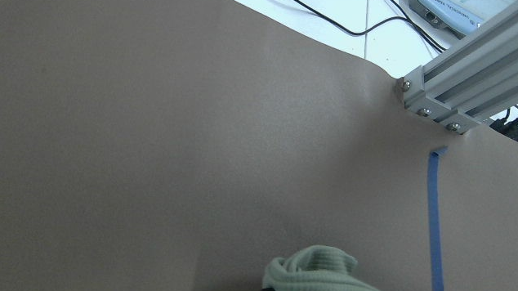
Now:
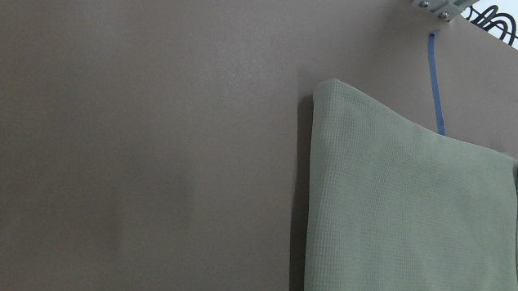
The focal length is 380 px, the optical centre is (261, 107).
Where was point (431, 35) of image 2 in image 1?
[434, 154]
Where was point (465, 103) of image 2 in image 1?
[482, 255]
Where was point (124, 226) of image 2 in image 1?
out of view
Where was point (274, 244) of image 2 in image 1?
out of view
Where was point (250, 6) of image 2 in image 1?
[146, 120]
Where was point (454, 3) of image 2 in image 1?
[467, 113]
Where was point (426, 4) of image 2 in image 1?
[426, 112]
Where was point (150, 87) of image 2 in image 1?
out of view
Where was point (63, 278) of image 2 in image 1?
out of view
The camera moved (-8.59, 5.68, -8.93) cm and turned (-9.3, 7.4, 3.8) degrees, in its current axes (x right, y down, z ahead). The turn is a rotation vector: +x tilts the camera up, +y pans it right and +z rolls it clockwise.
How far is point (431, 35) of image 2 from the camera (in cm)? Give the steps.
In image 1: (434, 154)
Lens distortion: small
With the camera's turn undone = (434, 154) rotated by (9.3, -7.4, -3.8) degrees = (378, 82)
Shift in x = 378 − 431 = -53 px
Pixels from centre = 378 − 261 = 117 px
Depth = (focal length × move right − pixels from centre × move ahead) / shift = (380 × (-8.59) − 117 × (-8.93)) / (-53) = (-3264.2 − (-1044.81)) / (-53) = -2219.39 / (-53) = 41.9 cm
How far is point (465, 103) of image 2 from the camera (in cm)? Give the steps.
In image 1: (482, 255)
Lens distortion: small
With the camera's turn undone = (482, 255) rotated by (9.3, -7.4, -3.8) degrees = (419, 169)
Shift in y = 169 − 103 = 66 px
Pixels from centre = 169 − 107 = 62 px
Depth = (focal length × move down − pixels from centre × move ahead) / shift = (380 × 5.68 − 62 × (-8.93)) / 66 = (2158.4 − (-553.66)) / 66 = 2712.06 / 66 = 41.1 cm
